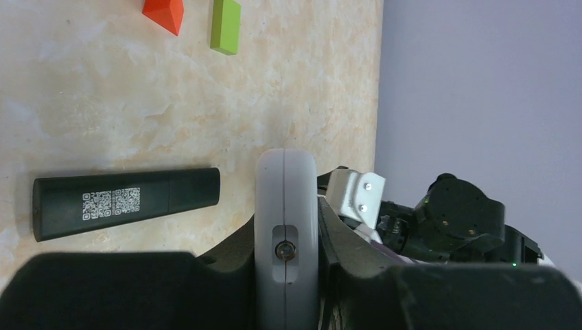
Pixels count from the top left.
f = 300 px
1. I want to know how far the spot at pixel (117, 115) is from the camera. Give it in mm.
That's 224 millimeters.
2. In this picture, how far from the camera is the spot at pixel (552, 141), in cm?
The spot at pixel (552, 141) sits about 66.3 centimeters away.
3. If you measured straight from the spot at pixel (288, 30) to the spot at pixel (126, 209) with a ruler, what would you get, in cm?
approx 30.5 centimeters
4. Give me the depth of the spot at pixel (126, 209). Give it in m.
Around 0.224 meters.
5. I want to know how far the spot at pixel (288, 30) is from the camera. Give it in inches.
I'd say 15.9 inches.
